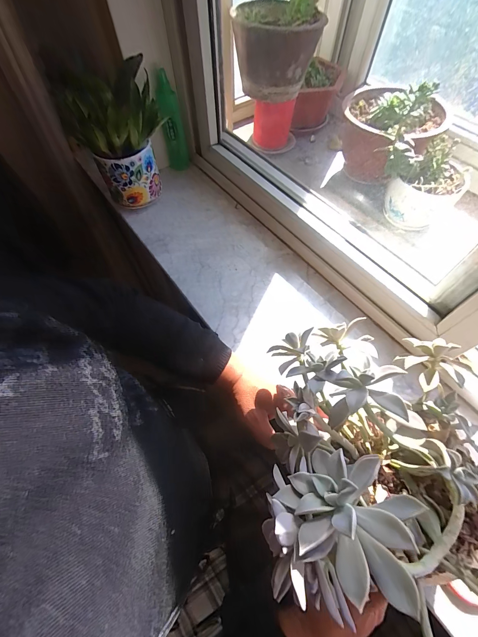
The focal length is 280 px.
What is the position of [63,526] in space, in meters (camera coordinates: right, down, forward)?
(-0.121, 0.144, 0.191)

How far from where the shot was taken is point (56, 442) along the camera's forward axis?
0.207 m

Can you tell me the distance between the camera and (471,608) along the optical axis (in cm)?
31.9

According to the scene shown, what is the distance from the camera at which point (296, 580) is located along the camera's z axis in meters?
0.189

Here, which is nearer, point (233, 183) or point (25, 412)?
point (25, 412)

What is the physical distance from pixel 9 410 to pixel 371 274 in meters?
0.529

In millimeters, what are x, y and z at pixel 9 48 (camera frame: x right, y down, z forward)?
(-485, -570, 584)

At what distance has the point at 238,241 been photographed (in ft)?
2.012

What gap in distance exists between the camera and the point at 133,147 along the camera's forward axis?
548 millimetres

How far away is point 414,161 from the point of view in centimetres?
55.9

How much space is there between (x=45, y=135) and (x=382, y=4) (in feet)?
3.003

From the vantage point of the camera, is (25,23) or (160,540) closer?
(160,540)

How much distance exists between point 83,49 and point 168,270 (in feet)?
1.725

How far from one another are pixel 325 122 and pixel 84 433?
1.017 meters

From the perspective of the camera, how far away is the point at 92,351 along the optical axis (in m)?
0.280

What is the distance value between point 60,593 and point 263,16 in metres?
0.899

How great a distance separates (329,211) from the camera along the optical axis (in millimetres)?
553

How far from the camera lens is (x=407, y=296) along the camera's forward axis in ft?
1.535

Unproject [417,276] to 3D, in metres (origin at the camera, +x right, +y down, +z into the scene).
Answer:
(0.297, -0.070, 0.462)

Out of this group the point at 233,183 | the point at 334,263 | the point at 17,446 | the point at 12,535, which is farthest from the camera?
the point at 233,183

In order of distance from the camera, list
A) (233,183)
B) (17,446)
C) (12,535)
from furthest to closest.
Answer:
(233,183), (17,446), (12,535)

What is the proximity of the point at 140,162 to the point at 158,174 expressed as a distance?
6.8cm

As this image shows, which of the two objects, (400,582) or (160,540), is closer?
(400,582)
